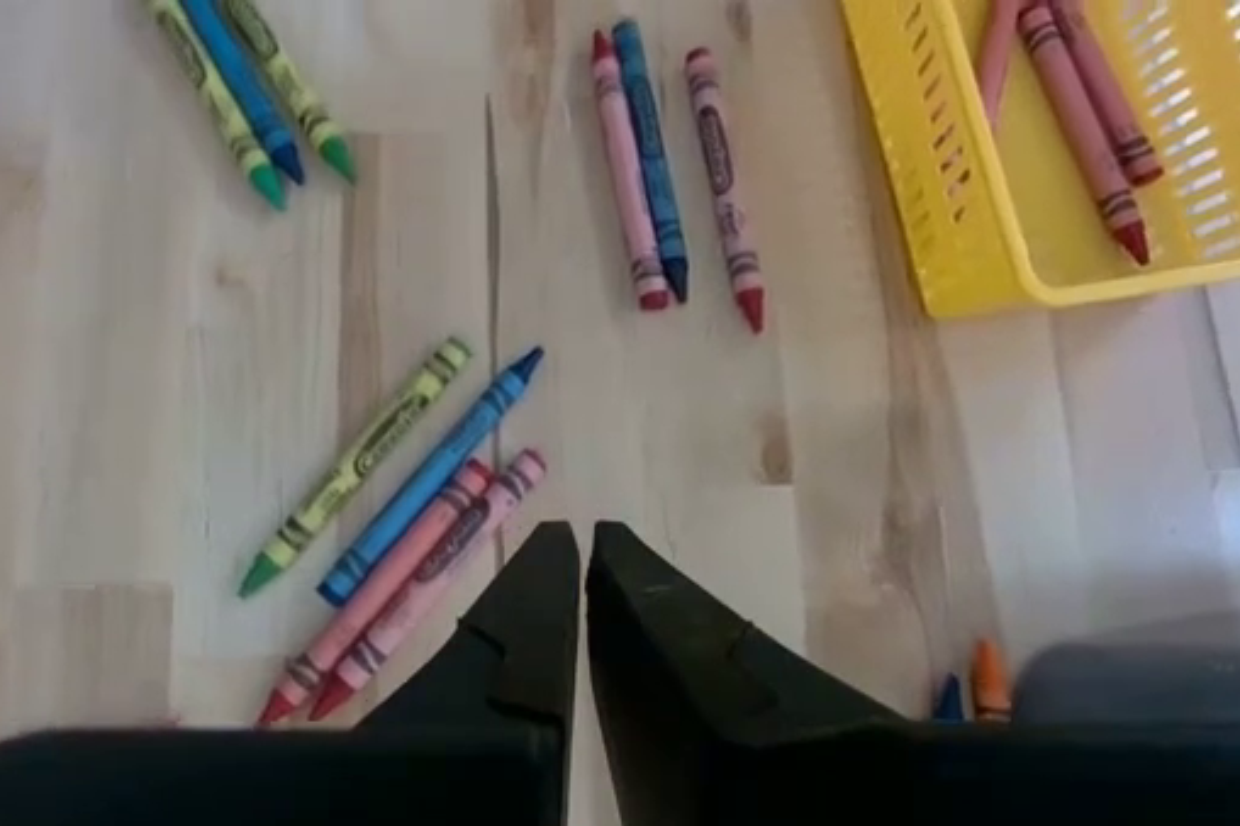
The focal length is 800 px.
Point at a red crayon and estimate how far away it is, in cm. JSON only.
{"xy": [1063, 64], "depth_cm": 25.2}
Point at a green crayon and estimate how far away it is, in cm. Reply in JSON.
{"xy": [325, 135], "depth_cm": 23.4}
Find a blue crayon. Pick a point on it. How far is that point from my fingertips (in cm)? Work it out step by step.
Where the fingertips would meet: pixel (595, 567), depth ≈ 10.9 cm
Blue crayon: pixel (510, 386), depth ≈ 22.5 cm
Ahead = object depth - fingertip depth = 22.5 - 10.9 = 11.6 cm
Right of the fingertips ≈ -1.3 cm
Down from the fingertips ≈ -3.2 cm
Straight-line distance = sqrt(ahead^2 + right^2 + down^2) = sqrt(11.6^2 + (-1.3)^2 + (-3.2)^2) = 12.1 cm
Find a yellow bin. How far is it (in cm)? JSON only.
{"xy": [1014, 247], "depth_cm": 18.7}
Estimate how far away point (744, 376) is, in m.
0.236
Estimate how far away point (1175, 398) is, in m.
0.245
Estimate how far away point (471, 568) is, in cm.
22.1
